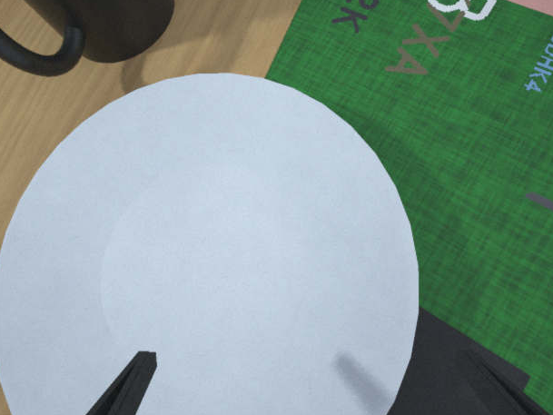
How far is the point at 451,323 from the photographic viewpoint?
0.148 metres

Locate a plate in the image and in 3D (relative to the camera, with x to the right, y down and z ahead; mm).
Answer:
[209, 271], at (-31, 29, 161)

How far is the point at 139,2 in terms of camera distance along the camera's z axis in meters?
0.176

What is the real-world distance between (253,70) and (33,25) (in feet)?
0.504

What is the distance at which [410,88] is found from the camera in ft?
0.569

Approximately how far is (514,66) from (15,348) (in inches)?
10.17

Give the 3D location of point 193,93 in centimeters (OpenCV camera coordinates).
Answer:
(-4.0, -5.4, 16.4)

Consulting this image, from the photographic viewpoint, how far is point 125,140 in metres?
0.170

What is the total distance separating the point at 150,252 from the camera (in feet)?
0.547

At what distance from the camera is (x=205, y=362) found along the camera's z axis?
152 mm

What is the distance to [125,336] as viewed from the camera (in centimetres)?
15.9

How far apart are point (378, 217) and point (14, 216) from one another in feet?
0.536

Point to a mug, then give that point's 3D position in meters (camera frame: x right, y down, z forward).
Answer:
(71, 1), at (-0.096, -0.096, 0.157)

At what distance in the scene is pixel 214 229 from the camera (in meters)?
0.165

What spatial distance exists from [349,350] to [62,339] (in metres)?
0.124

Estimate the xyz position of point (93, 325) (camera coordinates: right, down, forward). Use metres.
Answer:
(-0.085, 0.054, 0.160)
